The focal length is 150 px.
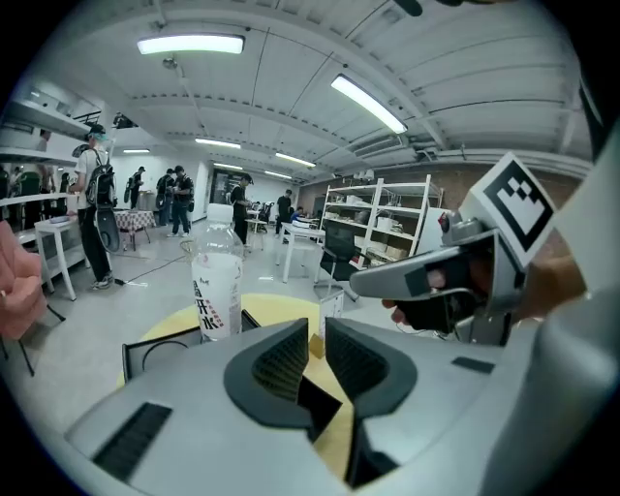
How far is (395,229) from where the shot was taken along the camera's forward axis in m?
2.397

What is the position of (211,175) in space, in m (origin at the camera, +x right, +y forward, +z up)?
(-4.122, 4.967, 2.984)

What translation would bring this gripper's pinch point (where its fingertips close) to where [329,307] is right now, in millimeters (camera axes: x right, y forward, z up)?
(33, 214, -84)

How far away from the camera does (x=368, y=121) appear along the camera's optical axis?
210.5 cm

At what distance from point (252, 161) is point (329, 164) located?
3010mm

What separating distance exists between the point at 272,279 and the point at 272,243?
2081 millimetres

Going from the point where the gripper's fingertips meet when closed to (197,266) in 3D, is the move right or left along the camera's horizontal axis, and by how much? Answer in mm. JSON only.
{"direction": "left", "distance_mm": 138}

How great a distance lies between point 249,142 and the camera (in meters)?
3.799

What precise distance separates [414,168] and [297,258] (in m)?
3.309

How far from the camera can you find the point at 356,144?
3005 mm

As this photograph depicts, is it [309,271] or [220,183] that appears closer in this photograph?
[309,271]

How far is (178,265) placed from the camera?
1803 millimetres

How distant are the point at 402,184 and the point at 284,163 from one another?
4358 millimetres

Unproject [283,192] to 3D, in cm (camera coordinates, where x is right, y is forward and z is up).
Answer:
(-109.1, 528.9, 212.7)

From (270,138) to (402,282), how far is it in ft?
15.374

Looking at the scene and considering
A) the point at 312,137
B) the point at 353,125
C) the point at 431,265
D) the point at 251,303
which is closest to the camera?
the point at 431,265

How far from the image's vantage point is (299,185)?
552.6 centimetres

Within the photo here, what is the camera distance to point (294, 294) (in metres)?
1.904

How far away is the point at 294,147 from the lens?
12.790 ft

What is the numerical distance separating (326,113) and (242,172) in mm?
4256

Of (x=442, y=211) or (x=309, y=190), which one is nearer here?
(x=442, y=211)

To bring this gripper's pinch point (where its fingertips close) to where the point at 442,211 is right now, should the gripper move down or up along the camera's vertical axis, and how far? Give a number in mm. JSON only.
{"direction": "up", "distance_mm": 580}

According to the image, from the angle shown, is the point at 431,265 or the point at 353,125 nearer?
the point at 431,265

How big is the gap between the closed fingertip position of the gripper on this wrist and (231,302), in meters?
0.118

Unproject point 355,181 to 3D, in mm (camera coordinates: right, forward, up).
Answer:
(1162, 3697, 1817)

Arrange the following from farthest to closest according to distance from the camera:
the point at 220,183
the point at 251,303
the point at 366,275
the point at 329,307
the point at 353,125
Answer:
the point at 220,183 → the point at 353,125 → the point at 251,303 → the point at 329,307 → the point at 366,275

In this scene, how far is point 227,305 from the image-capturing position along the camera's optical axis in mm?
156
